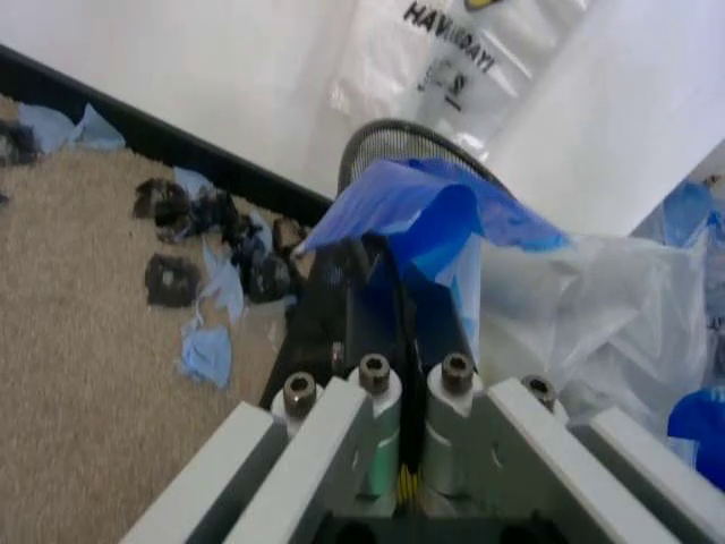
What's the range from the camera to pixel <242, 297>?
46.0 cm.

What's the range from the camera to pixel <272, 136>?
52.2 cm.

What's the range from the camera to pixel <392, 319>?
11.0 cm.

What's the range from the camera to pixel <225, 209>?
53.2 cm.

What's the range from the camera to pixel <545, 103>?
53.4 cm.

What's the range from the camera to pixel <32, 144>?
43.7 cm.

